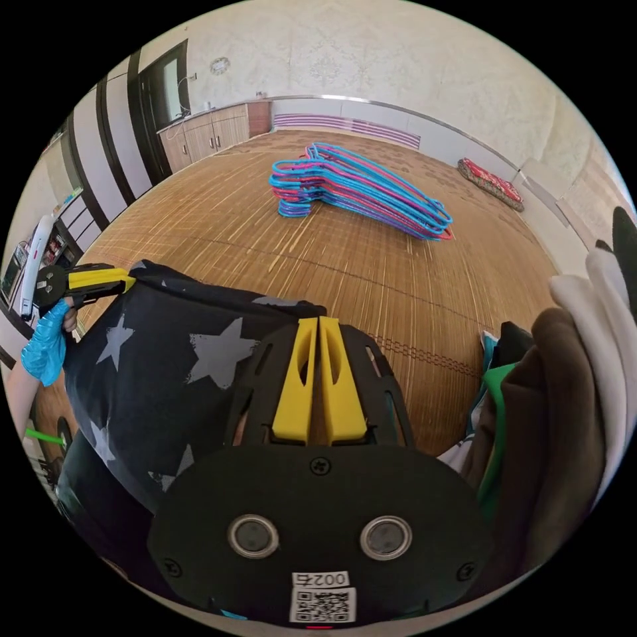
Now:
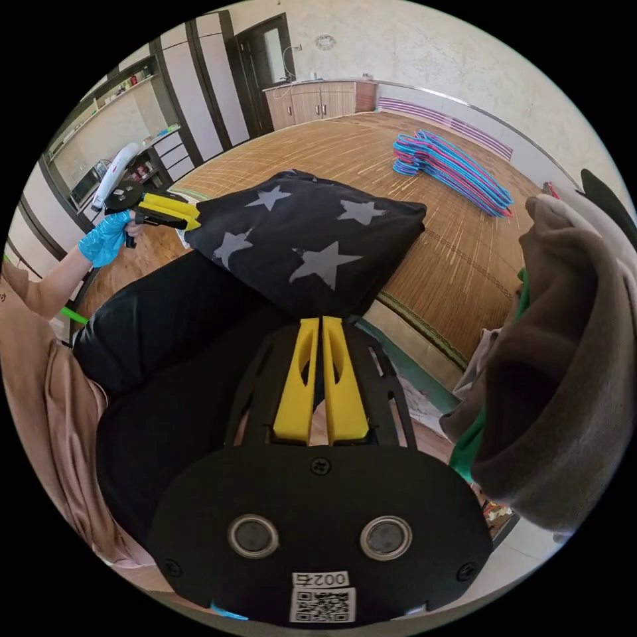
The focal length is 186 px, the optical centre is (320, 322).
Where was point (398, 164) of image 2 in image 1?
[283, 206]
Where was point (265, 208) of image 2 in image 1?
[114, 370]
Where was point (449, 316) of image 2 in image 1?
hidden
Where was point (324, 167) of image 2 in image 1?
[187, 241]
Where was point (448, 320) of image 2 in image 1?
hidden
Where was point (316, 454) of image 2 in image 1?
on the gripper
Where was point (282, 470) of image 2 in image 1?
on the gripper
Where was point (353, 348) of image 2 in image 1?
on the gripper
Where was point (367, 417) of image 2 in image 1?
on the gripper
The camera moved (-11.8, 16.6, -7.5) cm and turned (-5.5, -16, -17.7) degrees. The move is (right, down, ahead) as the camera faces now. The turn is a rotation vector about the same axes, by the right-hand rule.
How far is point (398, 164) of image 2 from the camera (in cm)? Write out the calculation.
Match in image 1: (283, 206)
Lens distortion: too large to triangulate
Estimated depth ≈ 36.0 cm
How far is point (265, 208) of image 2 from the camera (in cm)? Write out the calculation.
Match in image 1: (114, 370)
Lens distortion: too large to triangulate
Estimated depth ≈ 28.0 cm
